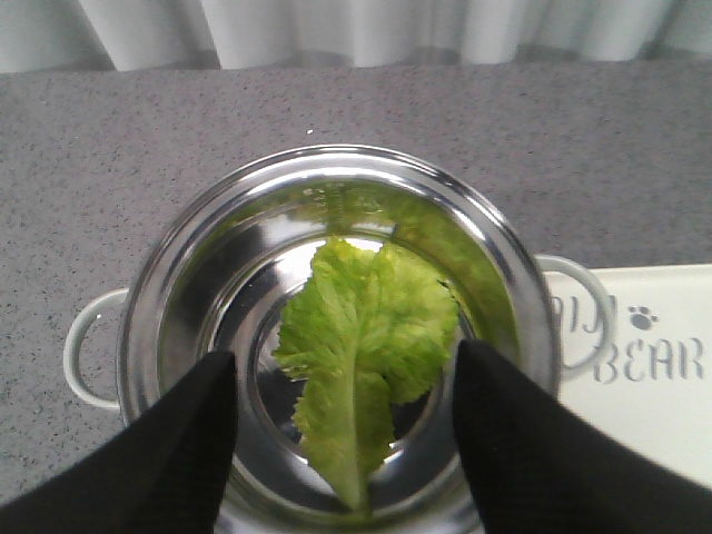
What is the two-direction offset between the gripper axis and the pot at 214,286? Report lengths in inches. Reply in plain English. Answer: To center the pot at 214,286 on the tool axis, the gripper moves 3.2 in left and 3.4 in down.
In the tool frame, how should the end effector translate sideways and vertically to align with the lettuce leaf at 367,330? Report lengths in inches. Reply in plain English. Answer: In the gripper's own frame, pointing the fingers straight at the lettuce leaf at 367,330 calls for a shift of 0.8 in right and 4.4 in down.
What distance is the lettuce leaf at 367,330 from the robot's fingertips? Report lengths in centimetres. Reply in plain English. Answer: Right now, the lettuce leaf at 367,330 is 23.9 cm from the gripper tips.
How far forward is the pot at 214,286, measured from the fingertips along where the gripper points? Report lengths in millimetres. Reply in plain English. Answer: Measured along the approach axis, the fingertips are short of the pot at 214,286 by 229 mm.
